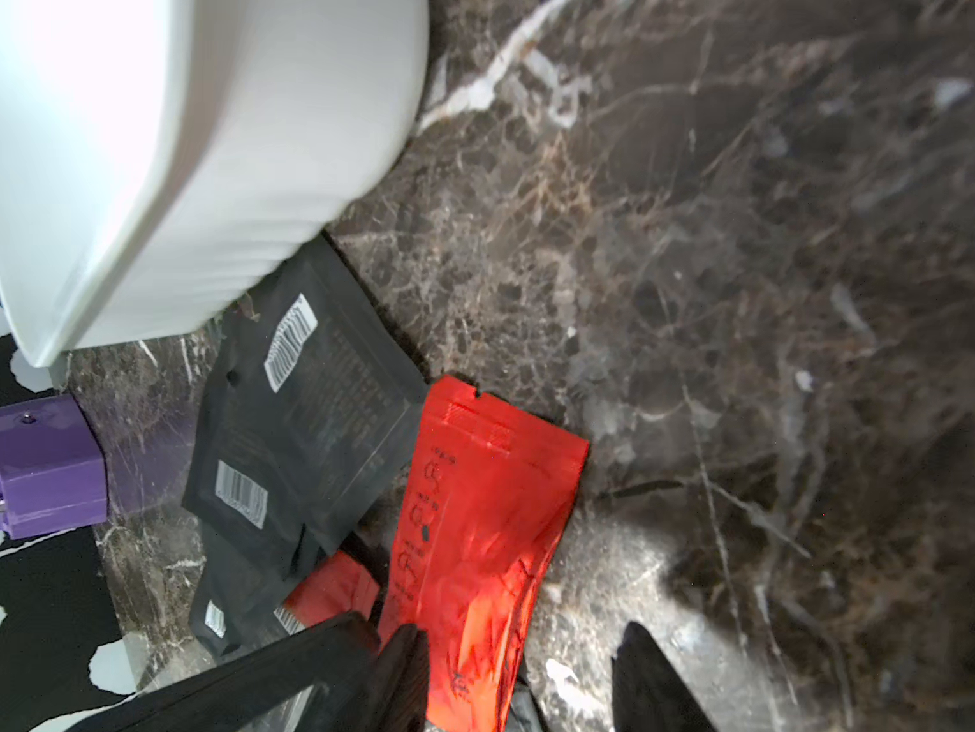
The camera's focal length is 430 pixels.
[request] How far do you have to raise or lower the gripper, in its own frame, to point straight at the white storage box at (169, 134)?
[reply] 9.2 centimetres up
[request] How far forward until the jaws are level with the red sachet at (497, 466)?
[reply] 3.4 centimetres
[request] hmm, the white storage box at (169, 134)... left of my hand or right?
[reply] left
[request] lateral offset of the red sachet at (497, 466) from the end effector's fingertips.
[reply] 0.5 centimetres to the left
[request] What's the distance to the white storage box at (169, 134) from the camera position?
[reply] 7.5 centimetres
